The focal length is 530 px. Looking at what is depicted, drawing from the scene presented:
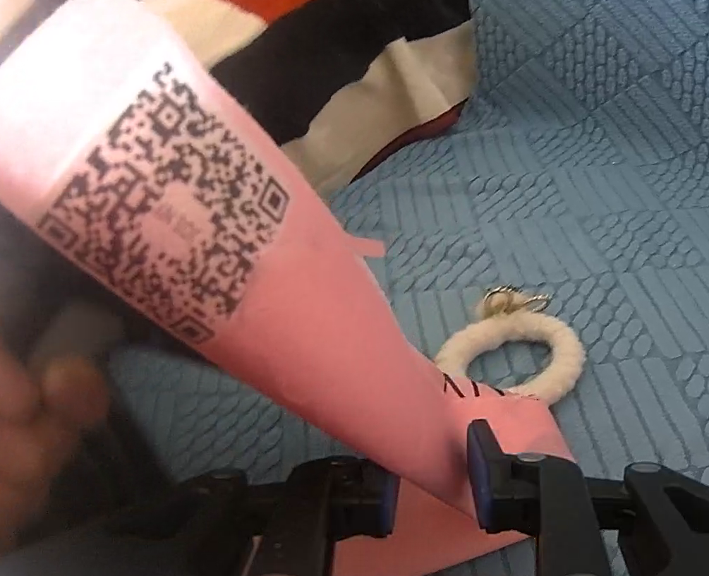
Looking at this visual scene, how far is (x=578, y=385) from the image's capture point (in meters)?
0.222

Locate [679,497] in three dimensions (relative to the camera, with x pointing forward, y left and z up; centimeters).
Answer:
(7.1, -5.5, -3.6)

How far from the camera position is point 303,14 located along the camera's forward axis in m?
0.329

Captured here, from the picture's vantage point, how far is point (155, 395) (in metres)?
0.270

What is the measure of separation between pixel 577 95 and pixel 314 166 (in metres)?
0.205

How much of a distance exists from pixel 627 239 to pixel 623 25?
158 mm

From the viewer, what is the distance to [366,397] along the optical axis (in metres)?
0.088

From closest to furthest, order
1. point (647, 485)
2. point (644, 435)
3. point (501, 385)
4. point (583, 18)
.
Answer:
1. point (647, 485)
2. point (644, 435)
3. point (501, 385)
4. point (583, 18)

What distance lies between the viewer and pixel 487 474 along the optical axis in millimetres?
96

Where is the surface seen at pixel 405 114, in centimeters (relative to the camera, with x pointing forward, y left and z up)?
(39.0, -3.7, 13.6)

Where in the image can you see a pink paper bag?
(281,328)

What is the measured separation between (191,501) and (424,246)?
10.11 inches

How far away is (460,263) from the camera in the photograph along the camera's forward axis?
30.0 cm

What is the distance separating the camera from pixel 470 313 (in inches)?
10.67

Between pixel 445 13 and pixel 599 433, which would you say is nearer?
pixel 599 433

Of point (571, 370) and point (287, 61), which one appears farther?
point (287, 61)

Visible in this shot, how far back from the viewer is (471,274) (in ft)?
0.959

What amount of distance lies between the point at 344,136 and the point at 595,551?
0.347m
